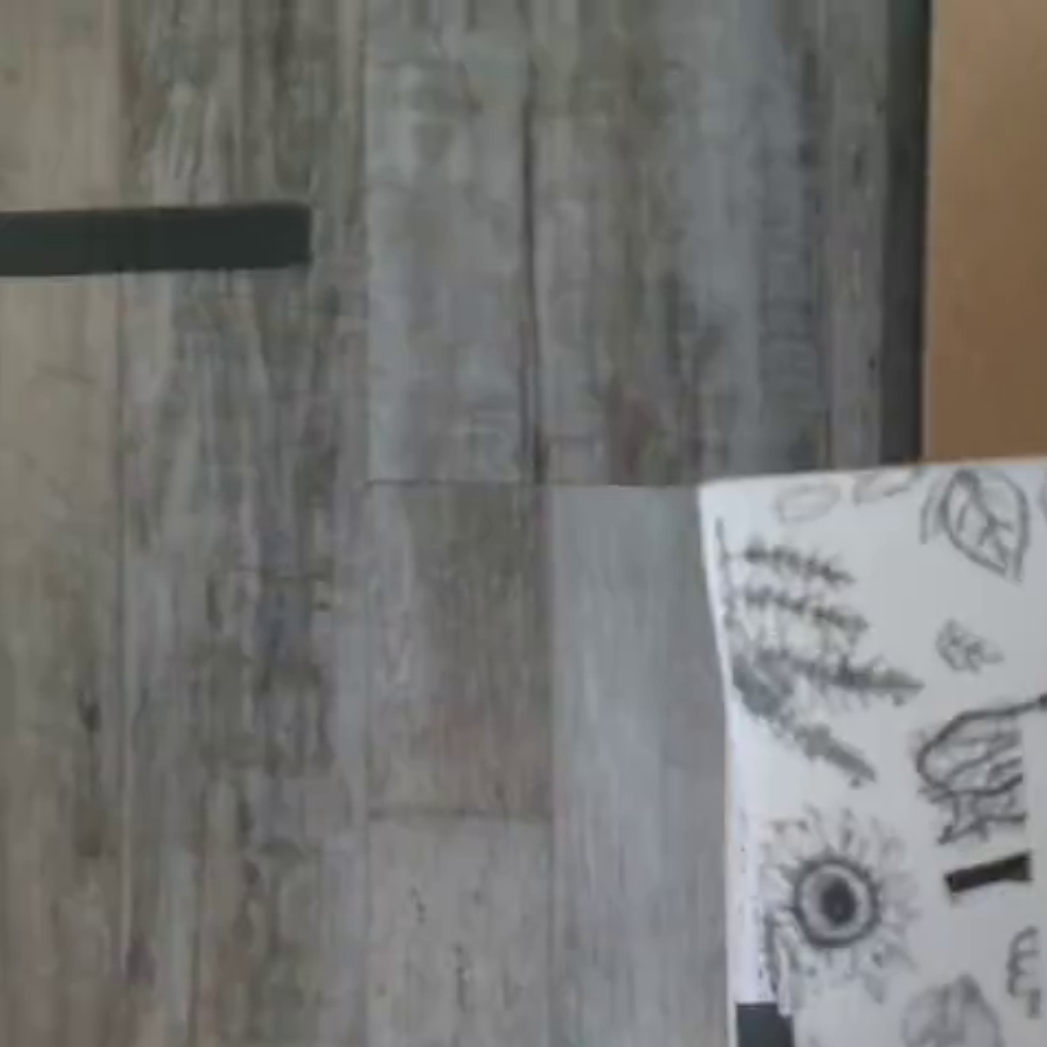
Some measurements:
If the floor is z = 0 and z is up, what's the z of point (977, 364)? Its height is 74 mm.
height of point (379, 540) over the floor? Its height is 0 mm.
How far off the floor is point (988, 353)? It's 74 mm up.
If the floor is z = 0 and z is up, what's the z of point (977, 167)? It's 75 mm up.
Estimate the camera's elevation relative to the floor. The camera is at 386 mm.
